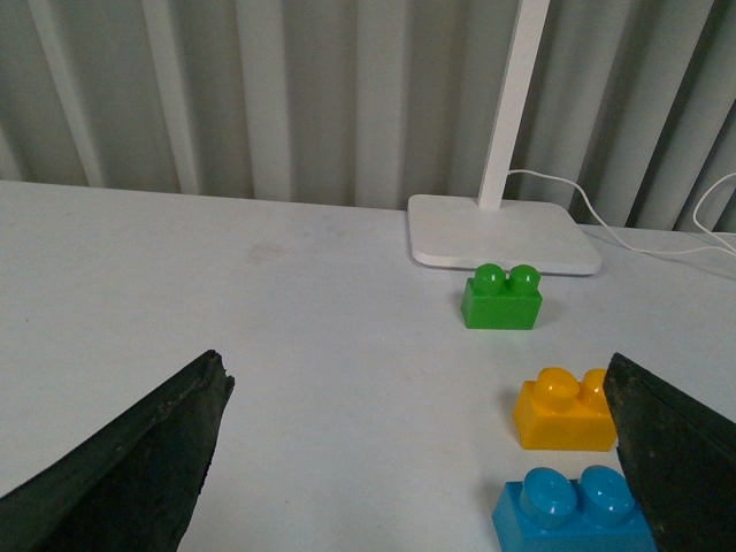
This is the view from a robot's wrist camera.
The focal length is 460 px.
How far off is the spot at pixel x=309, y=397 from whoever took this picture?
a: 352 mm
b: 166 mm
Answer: a
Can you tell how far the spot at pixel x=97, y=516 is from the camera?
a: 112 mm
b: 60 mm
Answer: b
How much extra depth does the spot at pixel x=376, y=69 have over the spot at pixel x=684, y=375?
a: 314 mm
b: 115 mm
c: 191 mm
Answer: c
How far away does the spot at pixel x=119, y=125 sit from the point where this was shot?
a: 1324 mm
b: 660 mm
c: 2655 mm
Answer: b
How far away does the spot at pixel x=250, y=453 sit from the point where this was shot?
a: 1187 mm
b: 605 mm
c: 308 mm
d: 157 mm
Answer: c
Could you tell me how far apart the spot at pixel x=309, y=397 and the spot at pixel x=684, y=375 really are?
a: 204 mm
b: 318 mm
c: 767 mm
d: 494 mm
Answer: b
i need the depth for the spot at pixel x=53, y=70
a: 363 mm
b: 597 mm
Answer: b
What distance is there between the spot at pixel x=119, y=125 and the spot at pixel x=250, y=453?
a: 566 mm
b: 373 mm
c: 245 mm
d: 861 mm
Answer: a
